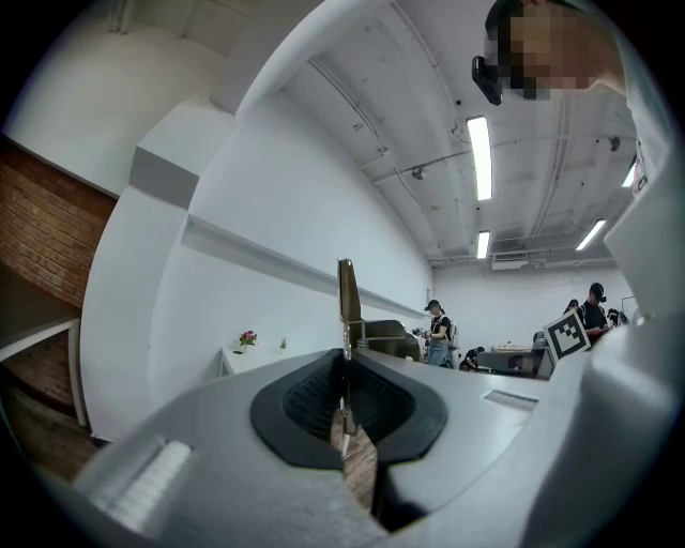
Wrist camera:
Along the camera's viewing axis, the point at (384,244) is 2.3 m out.
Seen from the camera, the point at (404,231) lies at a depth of 3.1 m.
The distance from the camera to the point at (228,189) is 0.8 m.
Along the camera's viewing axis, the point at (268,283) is 1.2 m out.
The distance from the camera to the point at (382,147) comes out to 1.6 m.
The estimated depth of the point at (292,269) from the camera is 1.4 m.
